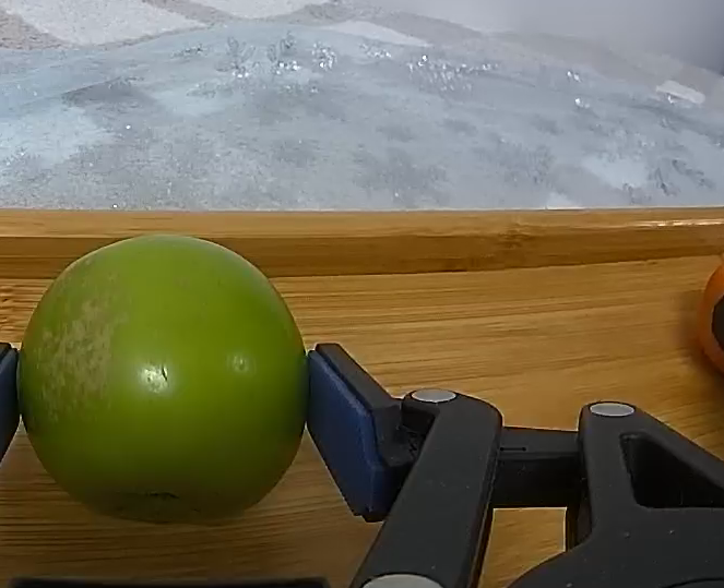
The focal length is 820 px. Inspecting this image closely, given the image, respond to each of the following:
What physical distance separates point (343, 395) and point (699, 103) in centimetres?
48.4

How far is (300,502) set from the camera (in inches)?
7.36

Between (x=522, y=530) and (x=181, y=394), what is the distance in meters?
0.106

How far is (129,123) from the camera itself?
0.305m

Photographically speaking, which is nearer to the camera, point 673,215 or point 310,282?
point 310,282

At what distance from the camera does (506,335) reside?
249 millimetres

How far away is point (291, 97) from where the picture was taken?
357 millimetres

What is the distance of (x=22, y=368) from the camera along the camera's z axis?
13.3 cm

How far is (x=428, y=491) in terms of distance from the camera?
0.087 metres

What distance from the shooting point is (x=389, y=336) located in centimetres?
23.6

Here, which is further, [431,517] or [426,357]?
[426,357]

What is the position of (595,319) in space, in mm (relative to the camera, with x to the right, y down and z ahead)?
(79, 10, 266)

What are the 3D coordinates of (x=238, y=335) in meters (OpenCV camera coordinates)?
(-0.020, 0.007, 0.131)

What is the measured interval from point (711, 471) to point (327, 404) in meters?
0.064

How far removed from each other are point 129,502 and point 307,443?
0.244 ft

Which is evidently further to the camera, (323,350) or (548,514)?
(548,514)

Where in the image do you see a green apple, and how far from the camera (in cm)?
(161,391), 12.3 cm

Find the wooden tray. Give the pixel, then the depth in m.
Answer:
(500, 326), 0.252 m

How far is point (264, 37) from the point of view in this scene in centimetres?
39.1
